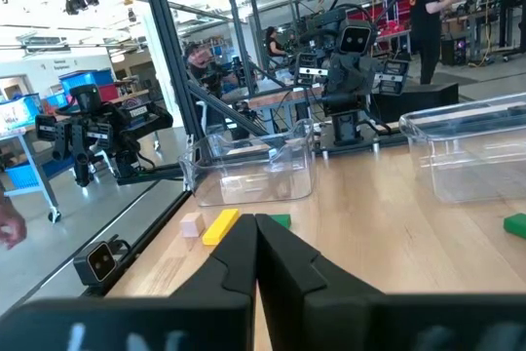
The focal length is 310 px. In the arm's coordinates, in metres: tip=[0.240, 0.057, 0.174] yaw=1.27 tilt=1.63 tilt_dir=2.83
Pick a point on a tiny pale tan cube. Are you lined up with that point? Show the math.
Tiny pale tan cube: at (192, 223)
Going straight down, the gripper lands: below the picture
Offset right in the picture ≈ -0.109 m
Offset up in the picture ≈ 0.355 m
Picture right, in the arm's axes = (cos(yaw), sin(yaw)) = (cos(1.27), sin(1.27)) = (0.296, 0.955)
Picture up, in the arm's axes = (-sin(yaw), cos(yaw)) = (-0.955, 0.296)
Move = offset right × picture right + offset up × picture up = -0.109 × (0.296, 0.955) + 0.355 × (-0.955, 0.296) = (-0.371, 0.001) m
Target = tip + move = (0.240, 0.057) + (-0.371, 0.001) = (-0.131, 0.058) m
Length of the move = √((-0.371)² + 0.001²) = 0.371 m
Lined up (within 0.02 m)? 0.371 ≥ 0.02, so no
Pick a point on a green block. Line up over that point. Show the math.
Green block: at (520, 224)
Going straight down, the gripper lands: below the picture
Offset right in the picture ≈ 0.268 m
Offset up in the picture ≈ 0.199 m
Picture right, in the arm's axes = (cos(yaw), sin(yaw)) = (cos(1.27), sin(1.27)) = (0.296, 0.955)
Picture up, in the arm's axes = (-sin(yaw), cos(yaw)) = (-0.955, 0.296)
Move = offset right × picture right + offset up × picture up = 0.268 × (0.296, 0.955) + 0.199 × (-0.955, 0.296) = (-0.111, 0.315) m
Target = tip + move = (0.240, 0.057) + (-0.111, 0.315) = (0.129, 0.372) m
Length of the move = √((-0.111)² + 0.315²) = 0.334 m
Lined up before the move (within 0.02 m)? 0.334 ≥ 0.02, so no
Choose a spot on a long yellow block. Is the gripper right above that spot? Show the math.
Long yellow block: at (226, 219)
Going straight down, the gripper lands: below the picture
Offset right in the picture ≈ -0.054 m
Offset up in the picture ≈ 0.361 m
Picture right, in the arm's axes = (cos(yaw), sin(yaw)) = (cos(1.27), sin(1.27)) = (0.296, 0.955)
Picture up, in the arm's axes = (-sin(yaw), cos(yaw)) = (-0.955, 0.296)
Move = offset right × picture right + offset up × picture up = -0.054 × (0.296, 0.955) + 0.361 × (-0.955, 0.296) = (-0.361, 0.055) m
Target = tip + move = (0.240, 0.057) + (-0.361, 0.055) = (-0.121, 0.112) m
Length of the move = √((-0.361)² + 0.055²) = 0.365 m
Lined up (within 0.02 m)? 0.365 ≥ 0.02, so no
